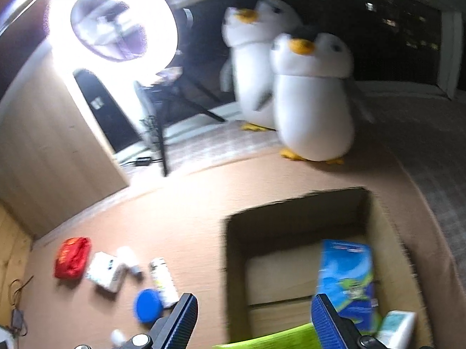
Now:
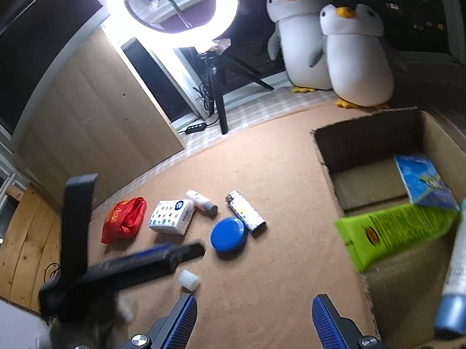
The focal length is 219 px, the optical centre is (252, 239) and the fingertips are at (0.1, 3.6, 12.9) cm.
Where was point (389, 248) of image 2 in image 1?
out of view
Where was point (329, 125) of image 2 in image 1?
[247, 210]
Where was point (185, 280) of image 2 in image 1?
[114, 341]
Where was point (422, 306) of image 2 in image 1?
out of view
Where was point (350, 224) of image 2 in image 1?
out of view
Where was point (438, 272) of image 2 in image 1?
out of view
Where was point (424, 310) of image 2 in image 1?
out of view
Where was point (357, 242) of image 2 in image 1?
out of view
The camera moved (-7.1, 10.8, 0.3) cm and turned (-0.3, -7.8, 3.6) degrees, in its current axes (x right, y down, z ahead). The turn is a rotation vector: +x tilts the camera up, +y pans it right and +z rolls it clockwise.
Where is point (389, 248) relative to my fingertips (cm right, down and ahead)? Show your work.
Same point in image 1: out of view, so can't triangulate
Estimated depth: about 15.0 cm
Right of the camera: about 10.9 cm
Down from the camera: about 0.8 cm
Offset = (right, down, depth) - fingertips = (10.9, 0.8, 15.0) - (0.1, 3.6, 12.9) = (10.8, -2.8, 2.1) cm
Between the fingers? no
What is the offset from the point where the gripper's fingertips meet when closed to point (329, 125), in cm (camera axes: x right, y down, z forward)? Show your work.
Same point in image 1: (247, 210)
Lens distortion: too large to triangulate
Estimated depth: about 22.9 cm
Right of the camera: about 9.4 cm
Down from the camera: about -13.8 cm
Offset = (right, down, depth) - fingertips = (9.4, -13.8, 22.9) - (0.1, 3.6, 12.9) = (9.3, -17.4, 10.0) cm
Between the fingers? no
